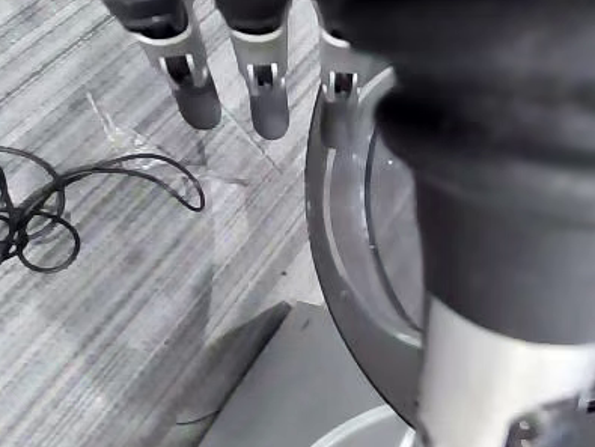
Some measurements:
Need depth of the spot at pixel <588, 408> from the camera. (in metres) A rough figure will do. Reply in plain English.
Close to 0.28 metres.
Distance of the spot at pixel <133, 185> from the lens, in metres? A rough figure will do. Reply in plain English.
Looks like 0.58 metres.
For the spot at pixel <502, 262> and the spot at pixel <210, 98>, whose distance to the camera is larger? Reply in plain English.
The spot at pixel <210, 98> lies farther out.
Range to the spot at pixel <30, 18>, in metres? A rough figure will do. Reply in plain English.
Roughly 0.51 metres from the viewpoint.
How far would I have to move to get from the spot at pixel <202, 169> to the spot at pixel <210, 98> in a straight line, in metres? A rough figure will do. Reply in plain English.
I get 0.48 metres.
